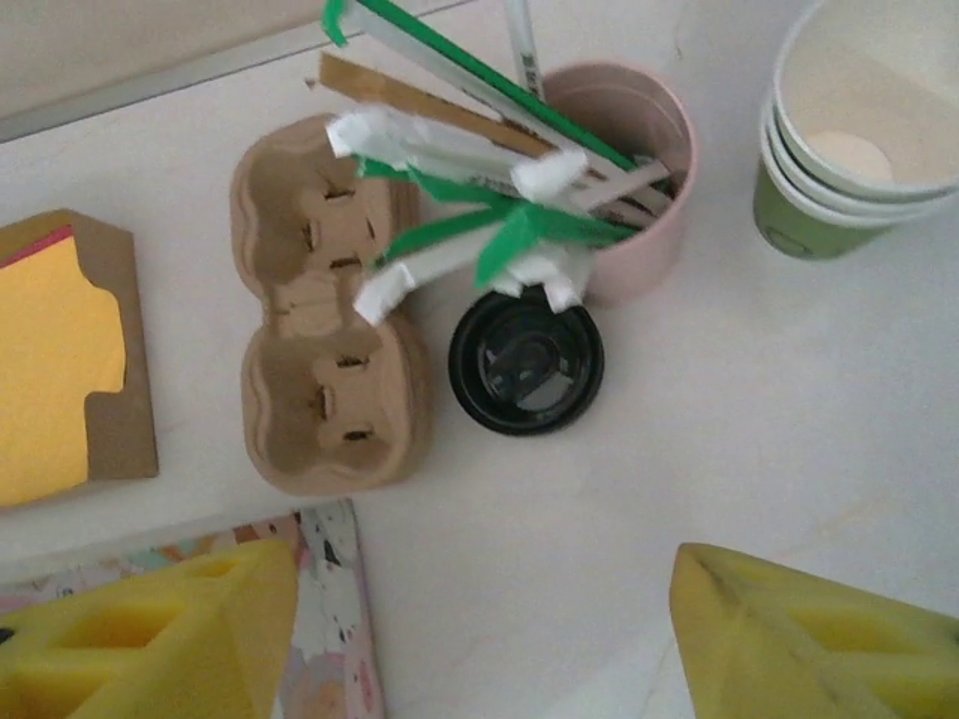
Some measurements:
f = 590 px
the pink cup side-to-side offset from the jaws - 6.9 centimetres right
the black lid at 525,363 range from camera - 35.4 centimetres
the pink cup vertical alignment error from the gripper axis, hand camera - 5.5 centimetres up
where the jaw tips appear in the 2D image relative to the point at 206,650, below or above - above
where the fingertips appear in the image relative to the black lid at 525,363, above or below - below
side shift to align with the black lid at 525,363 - 2.5 centimetres right
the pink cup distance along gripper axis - 25.3 centimetres
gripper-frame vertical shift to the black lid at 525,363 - 8.9 centimetres down
